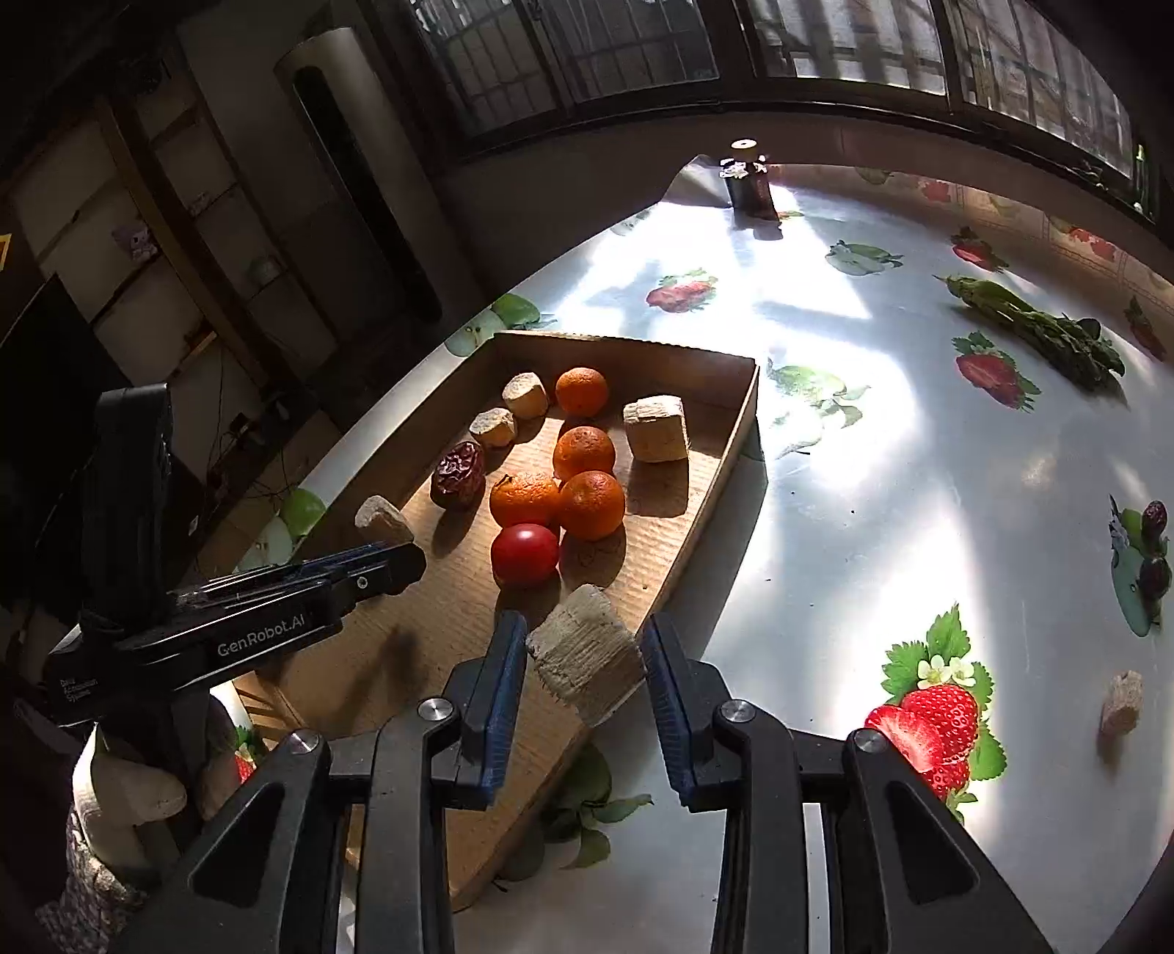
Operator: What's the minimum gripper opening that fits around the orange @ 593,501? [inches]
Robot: 1.2 in.
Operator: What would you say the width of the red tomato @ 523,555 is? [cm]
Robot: 3.1 cm.
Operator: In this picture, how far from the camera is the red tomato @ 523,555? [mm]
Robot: 201 mm.
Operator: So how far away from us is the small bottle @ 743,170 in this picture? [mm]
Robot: 422 mm.
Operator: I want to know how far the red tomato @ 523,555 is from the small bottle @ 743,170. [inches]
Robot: 21.5 in.
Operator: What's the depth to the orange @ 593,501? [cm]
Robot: 20.6 cm.
